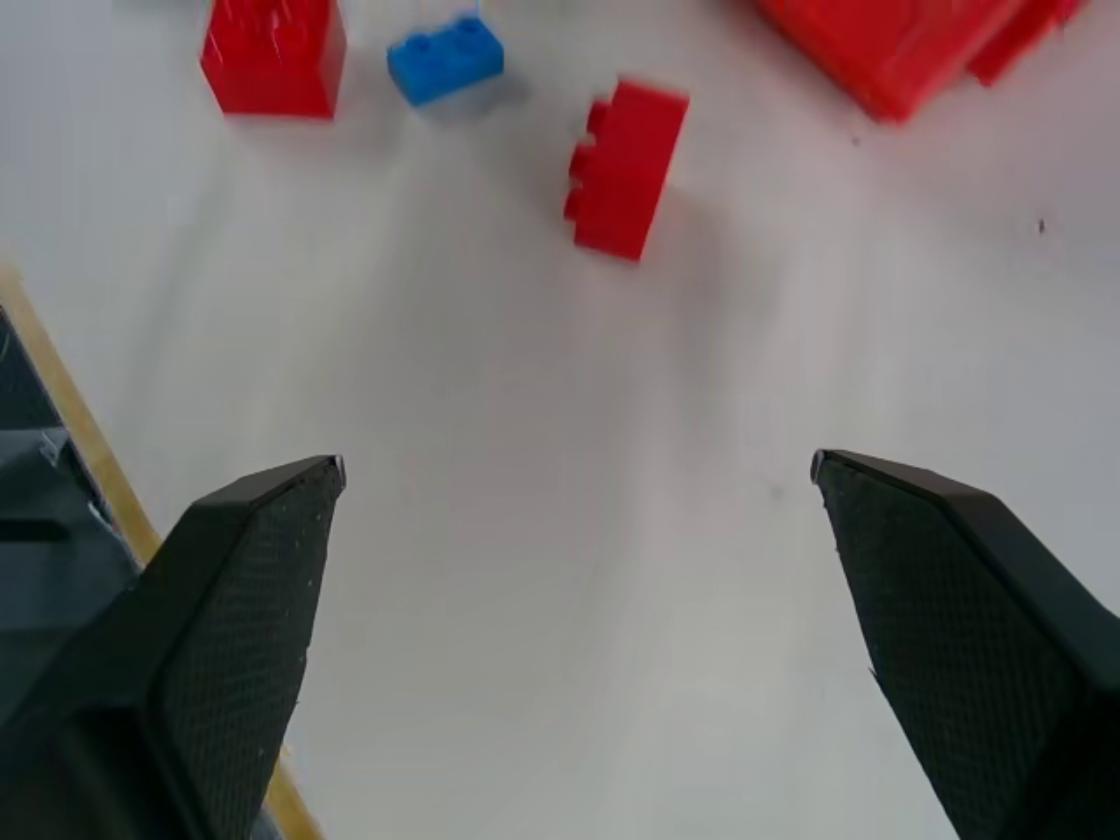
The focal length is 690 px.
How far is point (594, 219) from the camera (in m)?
0.198
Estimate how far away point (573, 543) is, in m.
0.176
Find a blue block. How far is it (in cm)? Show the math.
Position in the image: (448, 60)
Endpoints: (394, 79), (495, 39)
Size in the image = √((495 - 394)² + (79 - 39)²) = 109 px
True size ≈ 3.5 cm
Depth = focal length · true size / size in the image = 690 · 3.5 / 109 = 22.2 cm
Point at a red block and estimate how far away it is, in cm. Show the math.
Position in the image: (273, 53)
Endpoints: (202, 59), (343, 59)
Size in the image = 343 - 202 = 141 px
True size ≈ 4.2 cm
Depth = focal length · true size / size in the image = 690 · 4.2 / 141 = 20.6 cm
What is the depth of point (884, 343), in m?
0.200
